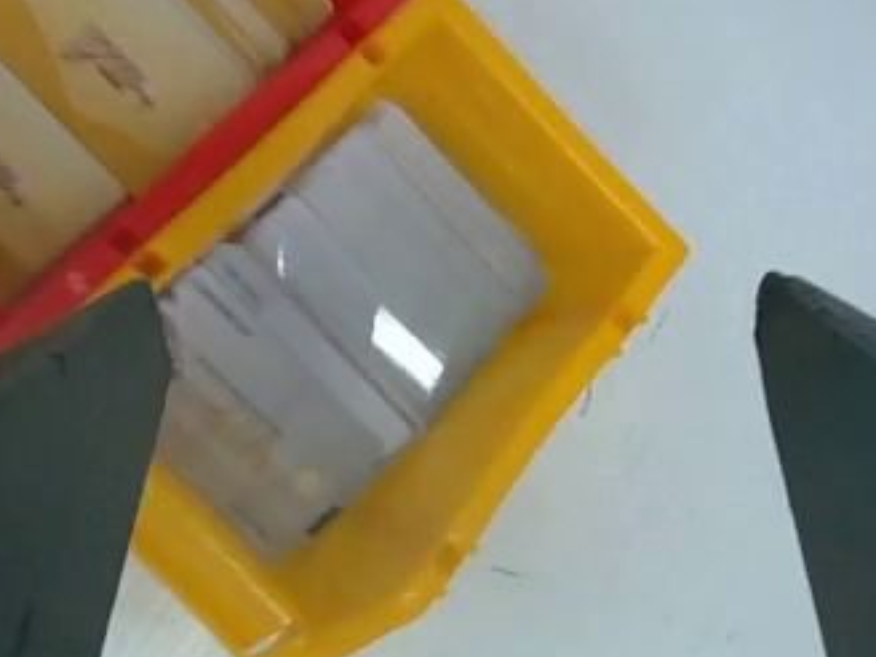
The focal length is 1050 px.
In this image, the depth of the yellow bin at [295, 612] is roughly 30cm.
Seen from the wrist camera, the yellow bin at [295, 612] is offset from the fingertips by 5cm to the left.
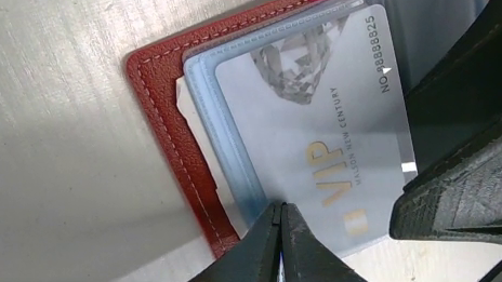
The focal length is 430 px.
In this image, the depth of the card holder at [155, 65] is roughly 12cm.
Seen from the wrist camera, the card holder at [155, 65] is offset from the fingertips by 3cm to the left.
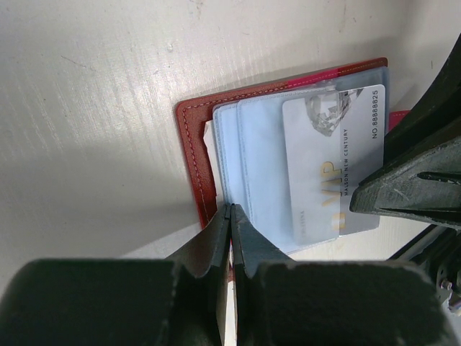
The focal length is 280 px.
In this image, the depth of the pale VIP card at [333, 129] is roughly 15cm.
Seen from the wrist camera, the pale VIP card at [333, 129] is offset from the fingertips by 5cm to the right.
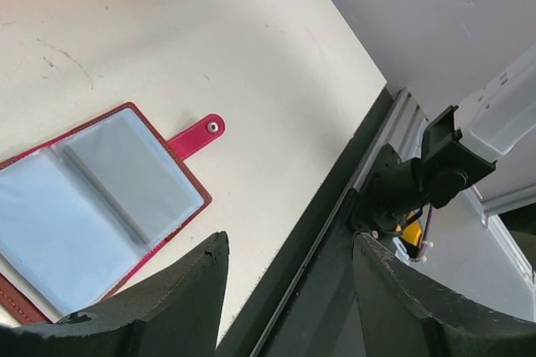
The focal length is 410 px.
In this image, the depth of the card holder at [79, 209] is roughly 26cm.
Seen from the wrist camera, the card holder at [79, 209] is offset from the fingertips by 14cm to the left.
